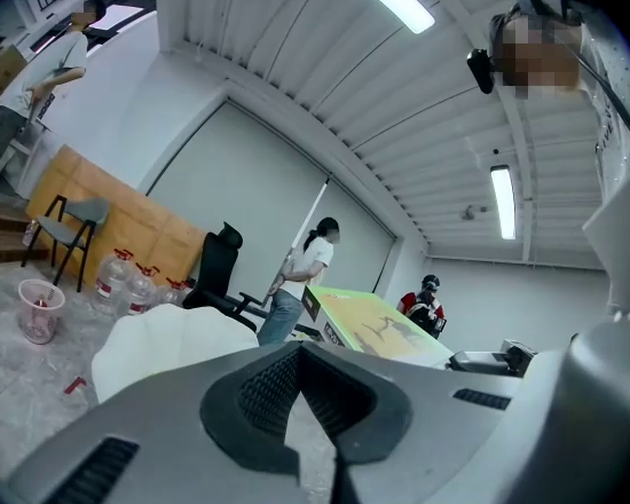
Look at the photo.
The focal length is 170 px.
**Question:** Which is further off, the seat at (163, 336) or the surface at (454, 273)? Tell me briefly.
**Answer:** The more distant is the surface at (454, 273).

**Question:** Which is further off, the surface at (259, 313) or the book at (375, 324)? Tell me briefly.
**Answer:** The more distant is the surface at (259, 313).

**Question:** Which is further off, the surface at (336, 257) or the surface at (430, 120)? Tell me briefly.
**Answer:** The more distant is the surface at (336, 257).

**Question:** Which is further off, the surface at (386, 202) or the surface at (187, 140)? Tell me briefly.
**Answer:** The more distant is the surface at (386, 202).

